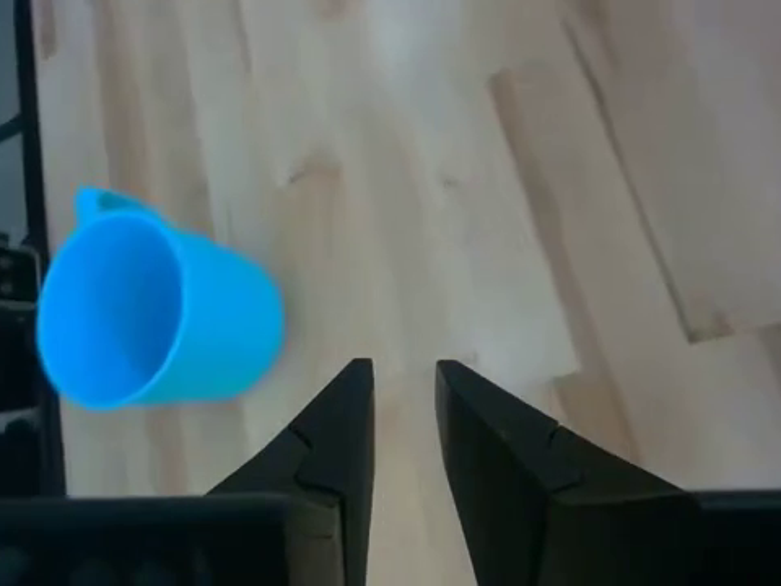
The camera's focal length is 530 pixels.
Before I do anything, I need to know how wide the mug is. 7.7cm.
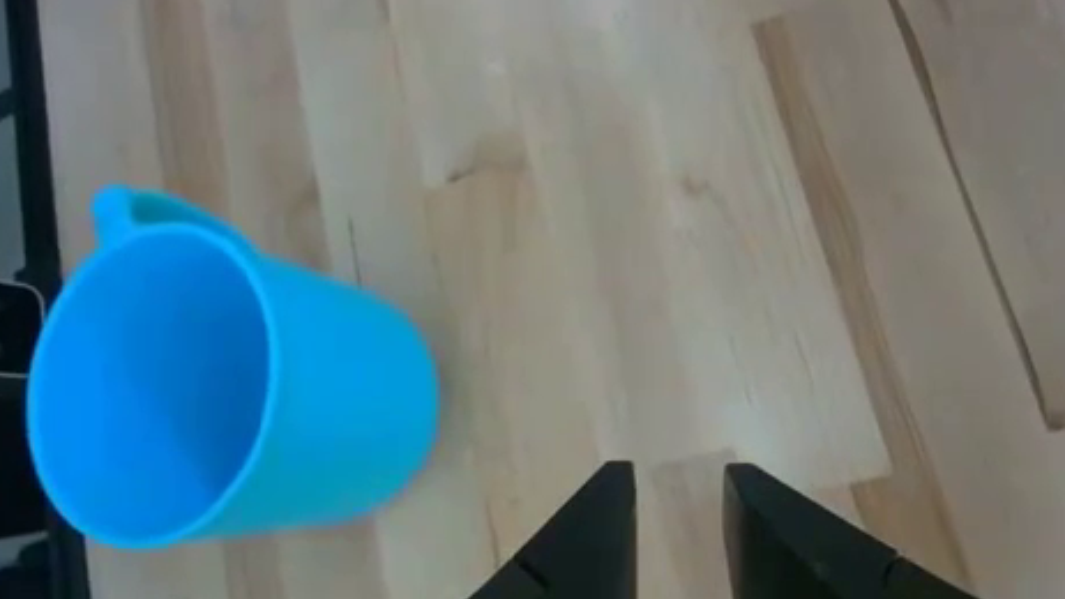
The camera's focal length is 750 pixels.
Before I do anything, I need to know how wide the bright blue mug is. 7.7cm.
